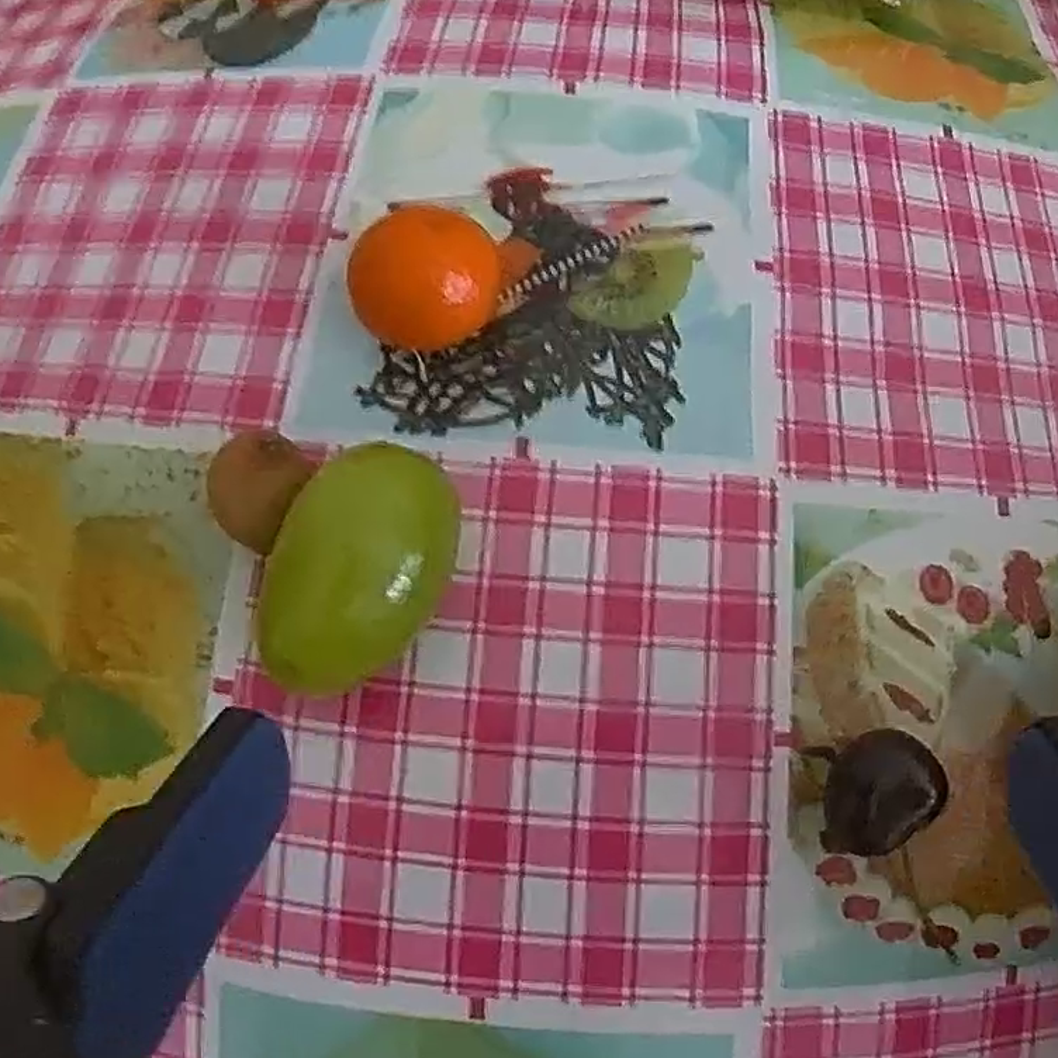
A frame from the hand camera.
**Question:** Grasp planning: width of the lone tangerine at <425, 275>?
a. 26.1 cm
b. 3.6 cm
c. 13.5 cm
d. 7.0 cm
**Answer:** b.

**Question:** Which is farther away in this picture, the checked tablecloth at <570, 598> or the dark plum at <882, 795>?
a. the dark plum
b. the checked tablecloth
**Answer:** b.

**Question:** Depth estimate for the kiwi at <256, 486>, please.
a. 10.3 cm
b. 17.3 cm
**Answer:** b.

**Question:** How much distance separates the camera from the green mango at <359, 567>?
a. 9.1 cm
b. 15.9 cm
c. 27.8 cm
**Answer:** b.

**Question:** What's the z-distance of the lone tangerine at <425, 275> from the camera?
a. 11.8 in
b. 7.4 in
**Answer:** b.

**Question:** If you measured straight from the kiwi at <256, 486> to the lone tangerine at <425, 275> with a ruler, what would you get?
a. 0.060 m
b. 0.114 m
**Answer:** a.

